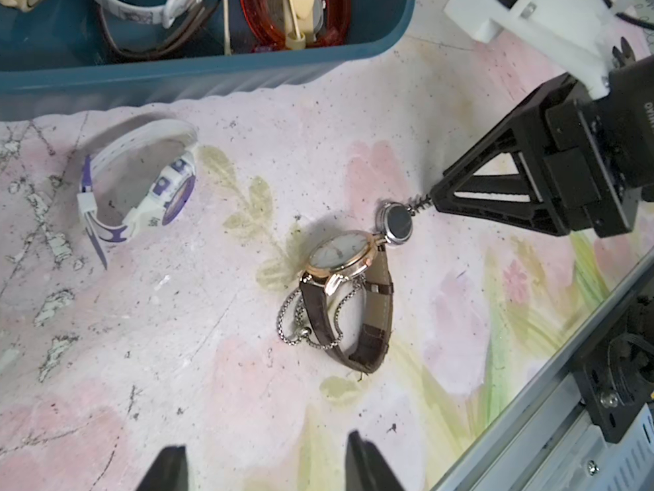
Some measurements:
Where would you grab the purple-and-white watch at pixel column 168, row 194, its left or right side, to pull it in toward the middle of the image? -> Right.
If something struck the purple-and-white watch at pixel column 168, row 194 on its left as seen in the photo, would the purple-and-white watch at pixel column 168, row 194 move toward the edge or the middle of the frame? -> The middle.
